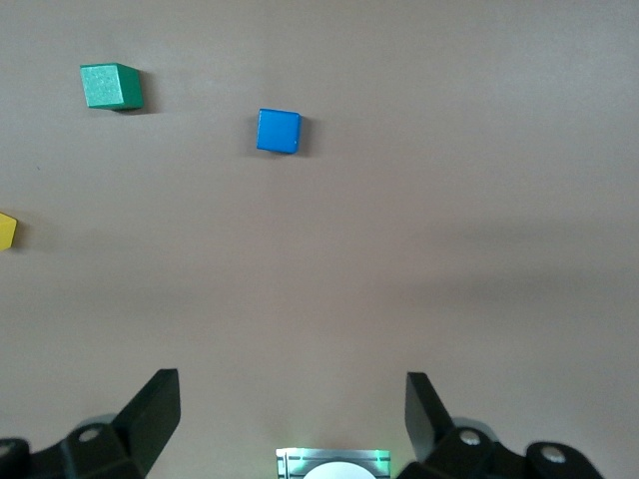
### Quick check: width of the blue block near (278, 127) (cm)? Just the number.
5.3

